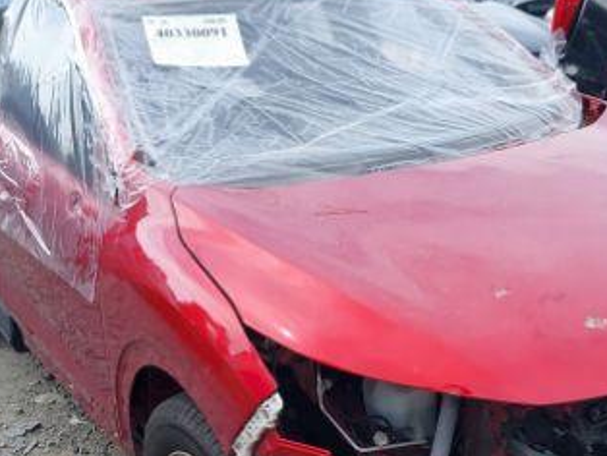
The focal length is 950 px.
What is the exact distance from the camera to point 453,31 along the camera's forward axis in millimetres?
3513

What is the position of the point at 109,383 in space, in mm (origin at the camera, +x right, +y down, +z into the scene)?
(-560, 451, 2749)

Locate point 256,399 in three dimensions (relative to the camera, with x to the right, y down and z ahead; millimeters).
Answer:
(-100, 363, 2002)

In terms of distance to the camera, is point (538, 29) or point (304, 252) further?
point (538, 29)

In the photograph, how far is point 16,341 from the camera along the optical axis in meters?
3.75

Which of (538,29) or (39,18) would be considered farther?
(538,29)

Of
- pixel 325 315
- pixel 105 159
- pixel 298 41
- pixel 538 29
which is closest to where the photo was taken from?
pixel 325 315

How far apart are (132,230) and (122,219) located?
7 cm

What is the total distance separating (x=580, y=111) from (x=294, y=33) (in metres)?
1.06

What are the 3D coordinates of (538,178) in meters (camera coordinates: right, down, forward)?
(0.65, -0.14, 2.61)

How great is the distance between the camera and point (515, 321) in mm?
1953

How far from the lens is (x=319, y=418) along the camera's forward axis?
7.34 ft

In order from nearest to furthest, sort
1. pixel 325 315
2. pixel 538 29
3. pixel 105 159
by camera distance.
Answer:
1. pixel 325 315
2. pixel 105 159
3. pixel 538 29

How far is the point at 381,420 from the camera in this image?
2140mm

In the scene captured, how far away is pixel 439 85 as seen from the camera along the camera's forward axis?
3.20 m

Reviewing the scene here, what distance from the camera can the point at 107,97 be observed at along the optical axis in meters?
2.76

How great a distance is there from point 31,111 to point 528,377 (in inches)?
79.3

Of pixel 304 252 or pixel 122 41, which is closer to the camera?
pixel 304 252

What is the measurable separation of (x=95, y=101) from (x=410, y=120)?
3.09 ft

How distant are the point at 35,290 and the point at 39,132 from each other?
549 mm

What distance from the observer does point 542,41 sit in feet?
24.3

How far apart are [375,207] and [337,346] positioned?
57 centimetres

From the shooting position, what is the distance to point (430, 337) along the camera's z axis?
1910 millimetres
